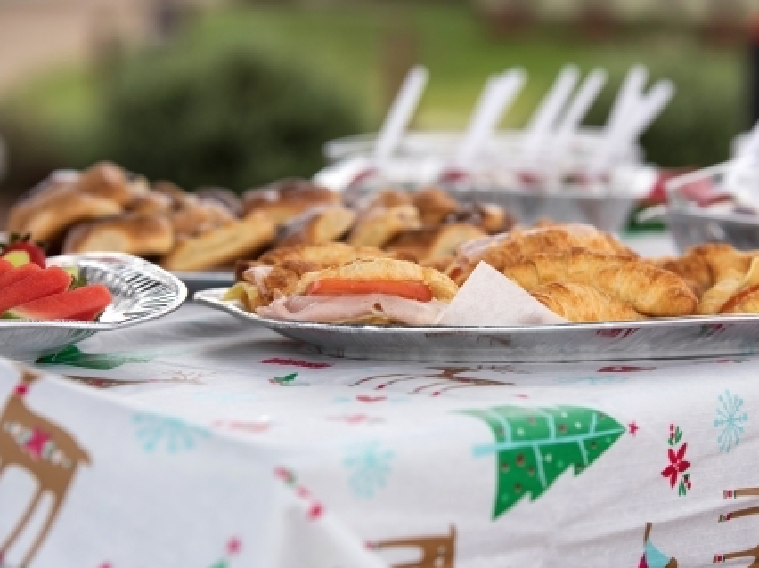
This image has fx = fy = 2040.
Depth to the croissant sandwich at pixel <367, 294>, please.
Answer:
About 1.33 m.
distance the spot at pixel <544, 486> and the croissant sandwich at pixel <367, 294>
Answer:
About 0.20 m.
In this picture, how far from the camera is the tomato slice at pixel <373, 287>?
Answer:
About 1.33 m.
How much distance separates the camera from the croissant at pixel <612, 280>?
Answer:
About 1.38 m.
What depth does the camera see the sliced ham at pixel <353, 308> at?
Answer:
About 1.33 m.
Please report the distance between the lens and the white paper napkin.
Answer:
About 1.32 m.
